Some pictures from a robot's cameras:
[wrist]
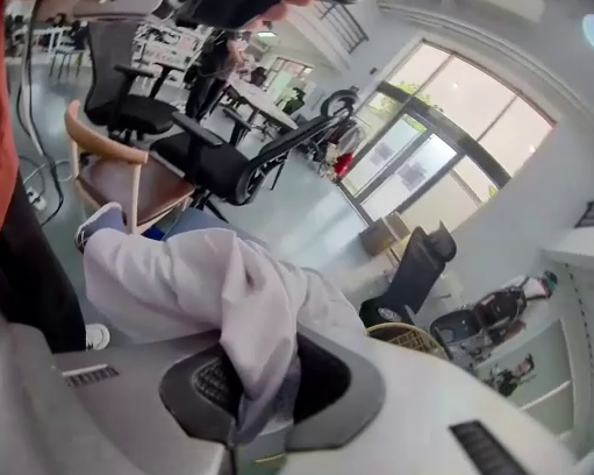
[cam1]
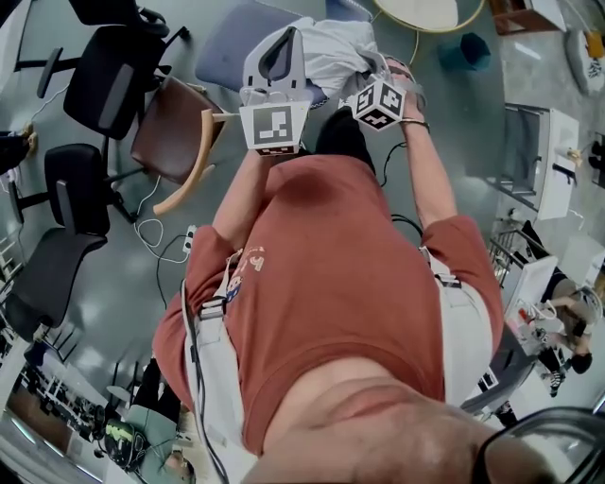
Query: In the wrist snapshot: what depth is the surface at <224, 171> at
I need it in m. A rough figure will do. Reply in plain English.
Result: The distance from the camera to the surface at <224, 171> is 0.8 m.
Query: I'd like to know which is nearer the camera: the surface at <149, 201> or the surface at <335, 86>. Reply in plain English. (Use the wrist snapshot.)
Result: The nearer to the camera, of the surface at <149, 201> and the surface at <335, 86>, is the surface at <149, 201>.
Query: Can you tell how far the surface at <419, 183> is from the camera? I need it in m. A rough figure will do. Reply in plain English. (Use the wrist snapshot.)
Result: The range from the camera to the surface at <419, 183> is 3.2 m.
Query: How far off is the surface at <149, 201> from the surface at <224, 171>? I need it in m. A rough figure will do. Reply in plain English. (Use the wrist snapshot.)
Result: distance from the surface at <224, 171> to the surface at <149, 201> is roughly 0.4 m
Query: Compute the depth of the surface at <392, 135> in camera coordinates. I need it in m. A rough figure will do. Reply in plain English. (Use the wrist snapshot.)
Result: Seen from the camera, the surface at <392, 135> lies at a depth of 3.5 m.
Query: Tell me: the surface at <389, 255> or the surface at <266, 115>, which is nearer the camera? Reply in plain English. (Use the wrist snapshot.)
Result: The nearer to the camera, of the surface at <389, 255> and the surface at <266, 115>, is the surface at <266, 115>.
